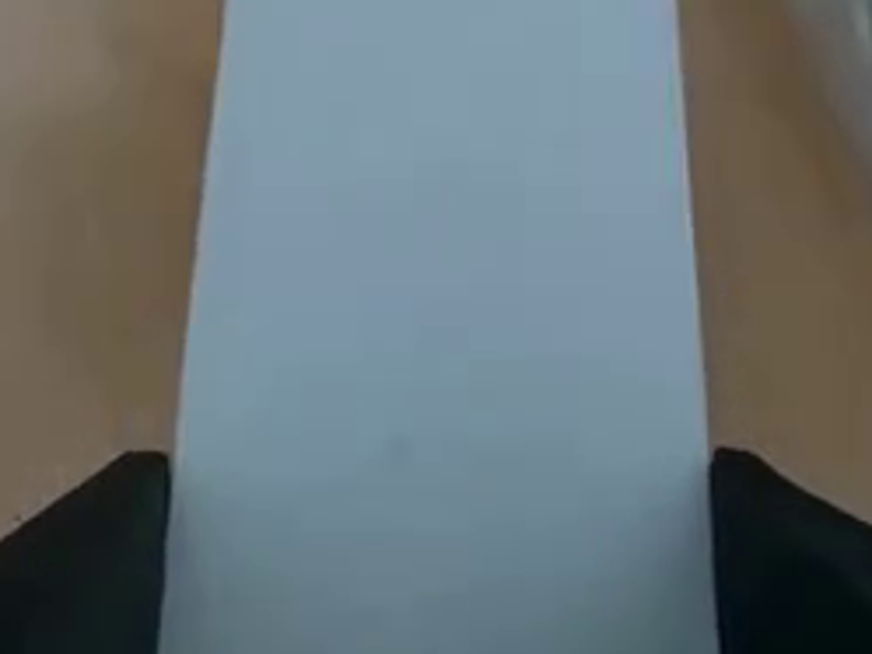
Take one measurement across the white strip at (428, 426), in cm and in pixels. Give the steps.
Actual span ≈ 4.5 cm
Edges: (180, 426), (702, 426)
Span in the image = 702 - 180 = 522 px
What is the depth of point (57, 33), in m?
0.158
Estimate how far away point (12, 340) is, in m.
0.137
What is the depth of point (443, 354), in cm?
10.1
